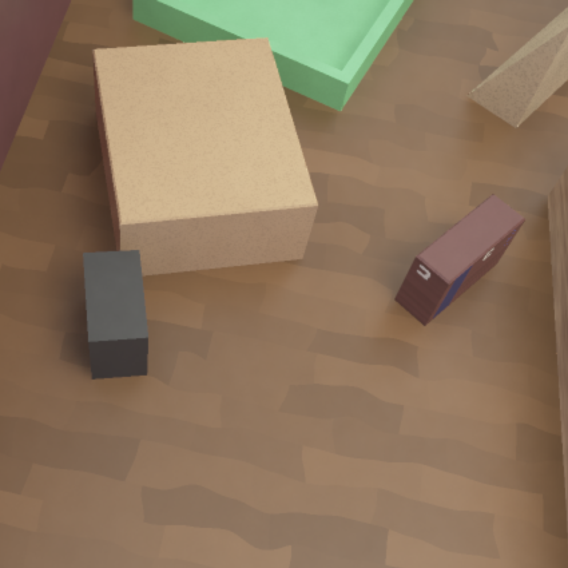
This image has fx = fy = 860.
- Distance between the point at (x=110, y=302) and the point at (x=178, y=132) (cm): 8.3
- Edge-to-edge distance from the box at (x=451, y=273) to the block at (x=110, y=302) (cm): 10.9
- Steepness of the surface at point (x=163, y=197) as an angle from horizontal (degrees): 0
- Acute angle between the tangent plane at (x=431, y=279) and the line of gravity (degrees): 1
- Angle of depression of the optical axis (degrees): 56
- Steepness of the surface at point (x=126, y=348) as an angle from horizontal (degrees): 90
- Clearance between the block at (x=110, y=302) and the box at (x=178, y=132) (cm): 0.7
